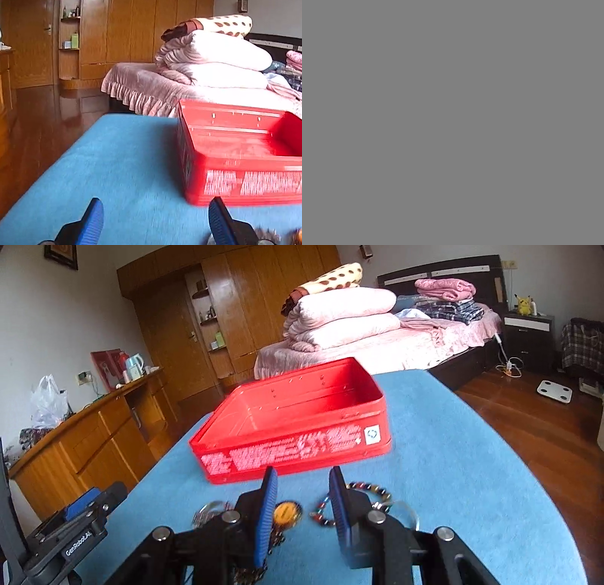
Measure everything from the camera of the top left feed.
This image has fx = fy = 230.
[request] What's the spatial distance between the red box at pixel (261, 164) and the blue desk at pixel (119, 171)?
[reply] 18.5 centimetres
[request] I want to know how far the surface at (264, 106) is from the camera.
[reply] 114.2 centimetres
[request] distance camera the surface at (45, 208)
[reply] 22.3 centimetres
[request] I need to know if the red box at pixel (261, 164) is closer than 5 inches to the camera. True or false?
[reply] false
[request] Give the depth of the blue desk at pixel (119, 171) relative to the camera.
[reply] 30.9 centimetres
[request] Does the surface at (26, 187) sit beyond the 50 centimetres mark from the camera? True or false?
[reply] true
